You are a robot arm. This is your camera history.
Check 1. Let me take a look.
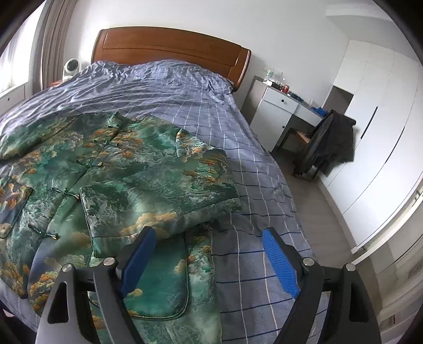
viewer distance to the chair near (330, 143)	130 cm
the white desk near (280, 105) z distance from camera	145 cm
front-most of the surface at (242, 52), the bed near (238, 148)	the bed near (238, 148)
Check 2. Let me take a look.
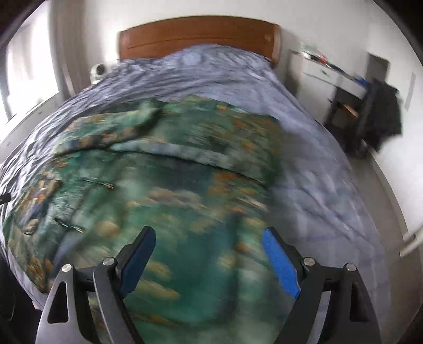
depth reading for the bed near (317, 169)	28 cm
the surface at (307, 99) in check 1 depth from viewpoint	182 cm
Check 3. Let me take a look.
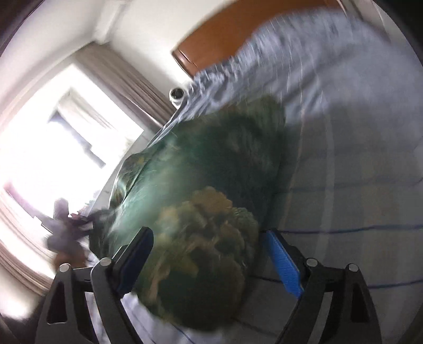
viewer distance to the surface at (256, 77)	58 cm
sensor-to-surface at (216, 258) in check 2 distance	15 cm
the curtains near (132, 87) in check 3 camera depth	181 cm
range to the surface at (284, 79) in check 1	162 cm
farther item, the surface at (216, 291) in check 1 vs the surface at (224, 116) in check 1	the surface at (224, 116) in check 1
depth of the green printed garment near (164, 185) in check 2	21 cm
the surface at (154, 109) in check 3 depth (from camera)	203 cm
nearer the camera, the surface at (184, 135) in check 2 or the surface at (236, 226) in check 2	the surface at (236, 226) in check 2
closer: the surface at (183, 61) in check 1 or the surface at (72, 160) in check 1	the surface at (72, 160) in check 1
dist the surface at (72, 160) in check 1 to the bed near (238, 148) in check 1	49 cm
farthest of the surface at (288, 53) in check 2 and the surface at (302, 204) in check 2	the surface at (288, 53) in check 2
